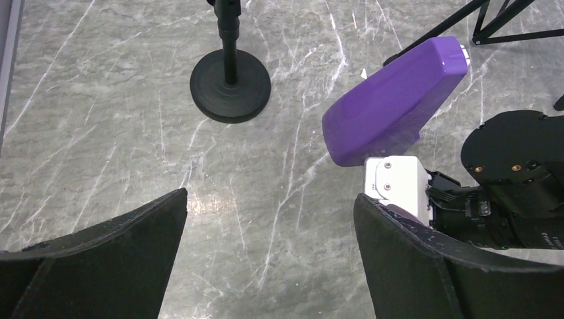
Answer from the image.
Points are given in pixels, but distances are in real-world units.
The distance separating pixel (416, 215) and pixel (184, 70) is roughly 36.0 centimeters.
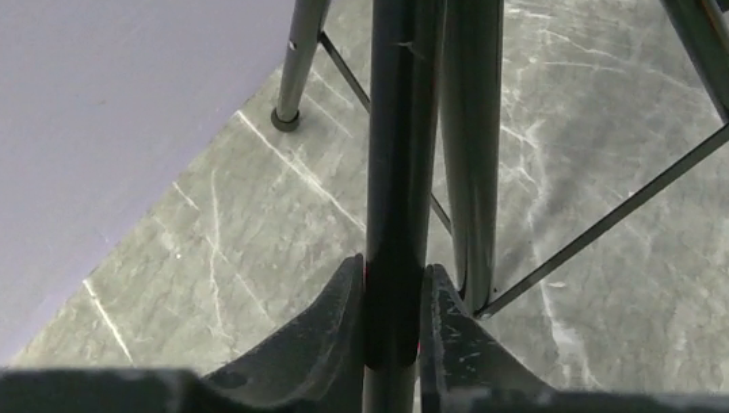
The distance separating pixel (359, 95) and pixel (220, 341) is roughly 19.1 centimeters.
